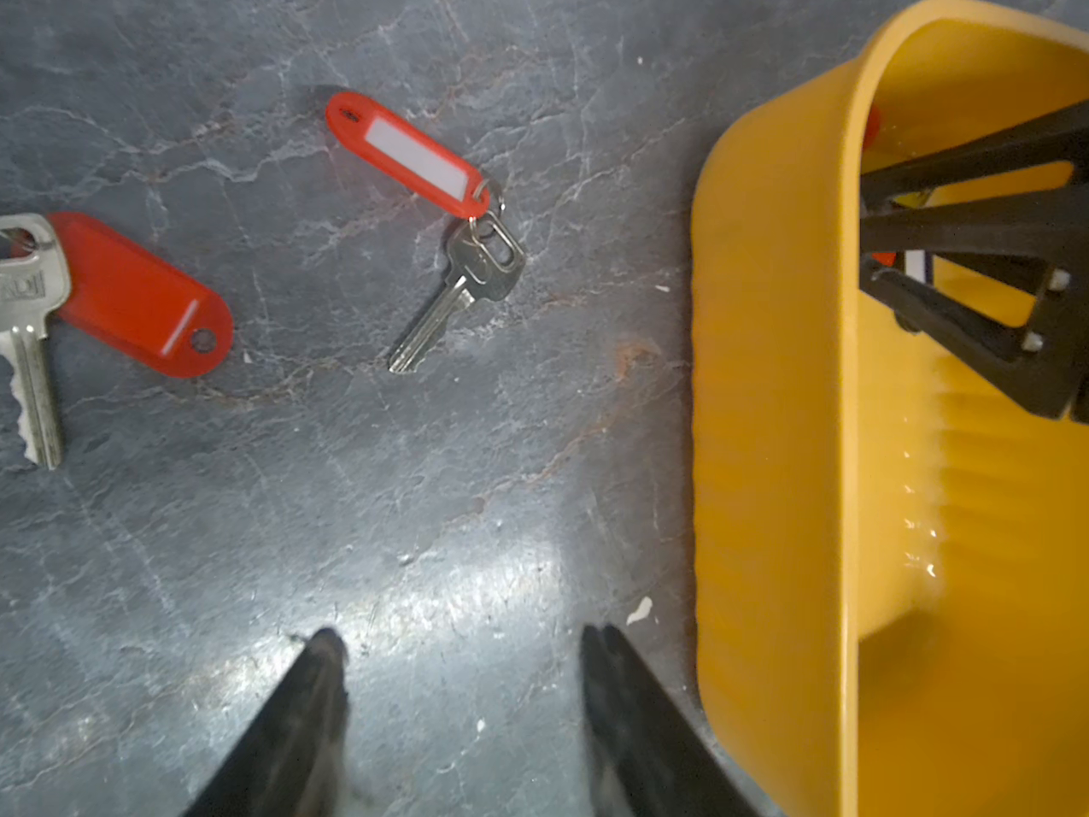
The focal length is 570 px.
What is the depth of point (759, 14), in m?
0.213
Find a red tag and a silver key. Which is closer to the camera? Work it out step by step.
Red tag: at (369, 126), depth: about 15.0 cm
Silver key: at (16, 290), depth: about 12.7 cm
Depths: 12.7 < 15.0
Closer to the camera: silver key
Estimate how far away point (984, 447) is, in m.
0.242
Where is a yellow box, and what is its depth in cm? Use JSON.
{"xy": [927, 529], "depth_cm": 25.4}
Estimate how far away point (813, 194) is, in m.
0.147
